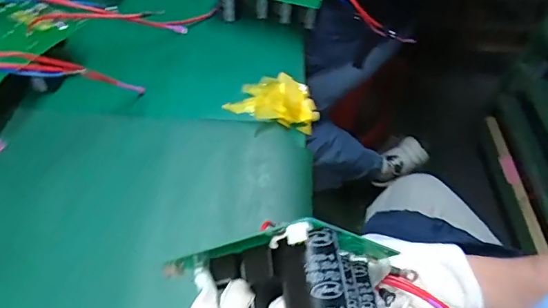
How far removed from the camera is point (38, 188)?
43.9 cm

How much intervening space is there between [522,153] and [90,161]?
45.05 inches

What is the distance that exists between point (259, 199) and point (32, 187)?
0.233 m

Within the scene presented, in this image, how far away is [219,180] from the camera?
0.454m

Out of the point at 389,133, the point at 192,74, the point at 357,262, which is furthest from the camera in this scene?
the point at 389,133

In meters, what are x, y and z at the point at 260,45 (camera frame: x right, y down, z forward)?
(-0.019, -0.157, 0.622)

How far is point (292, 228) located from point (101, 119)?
0.341 metres

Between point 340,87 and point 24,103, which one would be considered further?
point 340,87

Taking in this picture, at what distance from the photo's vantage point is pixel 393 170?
111.0 cm

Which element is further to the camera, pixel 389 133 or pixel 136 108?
pixel 389 133

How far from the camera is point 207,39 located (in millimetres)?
591

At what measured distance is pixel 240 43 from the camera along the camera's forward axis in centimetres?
61.3

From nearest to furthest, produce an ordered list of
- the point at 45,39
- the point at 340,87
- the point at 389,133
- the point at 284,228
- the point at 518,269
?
the point at 284,228 → the point at 518,269 → the point at 45,39 → the point at 340,87 → the point at 389,133

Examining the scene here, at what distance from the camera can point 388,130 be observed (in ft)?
4.584

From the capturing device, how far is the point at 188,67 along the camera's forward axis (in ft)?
1.850

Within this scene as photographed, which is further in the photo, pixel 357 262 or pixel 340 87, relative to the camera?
pixel 340 87

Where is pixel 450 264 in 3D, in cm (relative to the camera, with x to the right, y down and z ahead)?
(15.5, 9.7, 37.7)

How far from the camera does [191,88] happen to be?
0.562 meters

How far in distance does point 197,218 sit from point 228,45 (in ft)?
0.922

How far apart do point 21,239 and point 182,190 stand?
157 mm

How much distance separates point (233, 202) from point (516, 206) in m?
1.037

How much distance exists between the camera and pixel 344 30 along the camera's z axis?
86.6 centimetres

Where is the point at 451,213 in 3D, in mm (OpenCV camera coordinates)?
(274, 91, 663)
